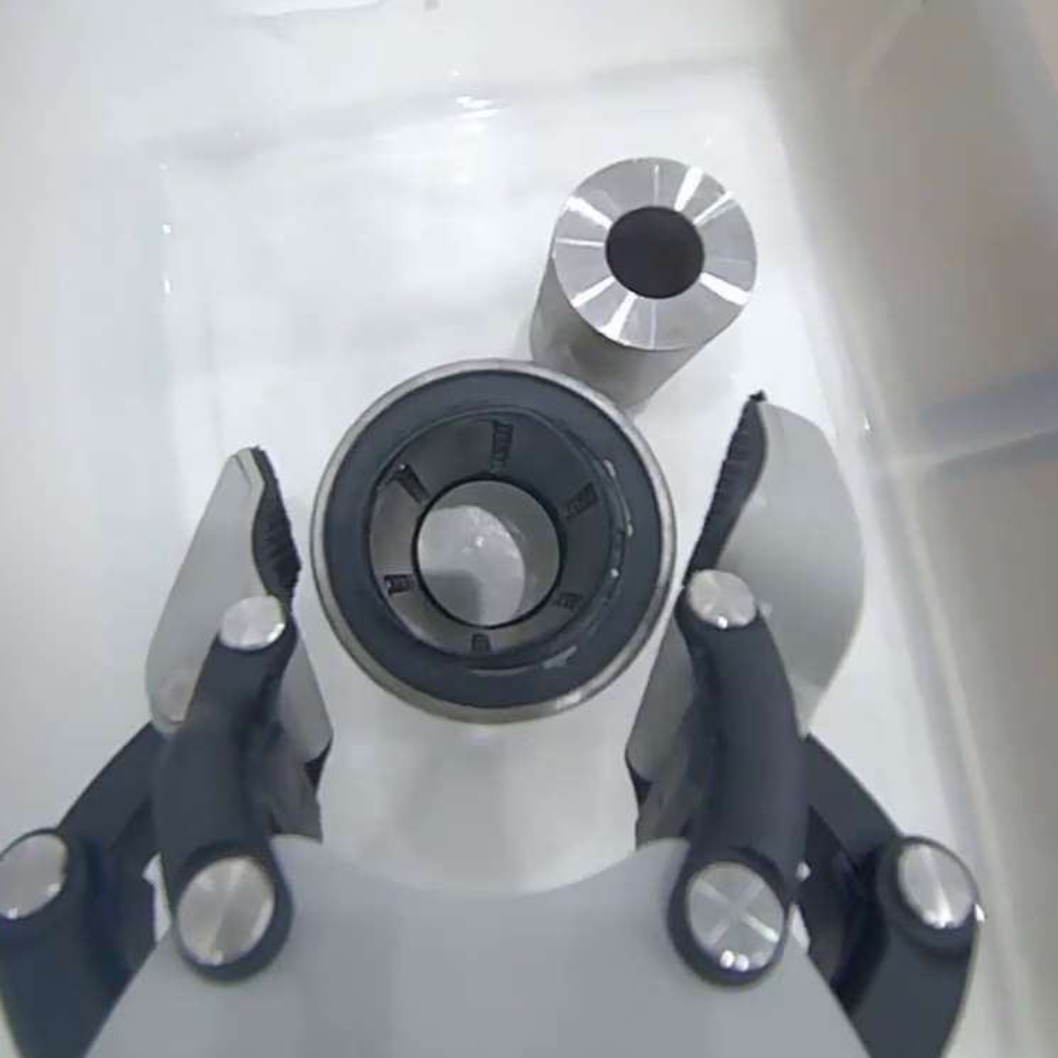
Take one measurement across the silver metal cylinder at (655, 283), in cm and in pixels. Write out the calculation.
Real size ≈ 3.6 cm
Endpoints: (553, 233), (730, 321)
Size in pixels = √((730 - 553)² + (321 - 233)²) = 198 px
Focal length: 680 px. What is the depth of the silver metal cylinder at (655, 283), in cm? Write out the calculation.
Distance = focal length · real size / size in pixels = 680 · 3.6 / 198 = 12.4 cm
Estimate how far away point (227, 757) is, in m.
0.070
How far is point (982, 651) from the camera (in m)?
0.145
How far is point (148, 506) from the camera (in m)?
0.161
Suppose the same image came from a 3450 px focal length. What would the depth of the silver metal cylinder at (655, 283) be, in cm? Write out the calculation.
Distance = focal length · real size / size in pixels = 3450 · 3.6 / 198 = 62.7 cm
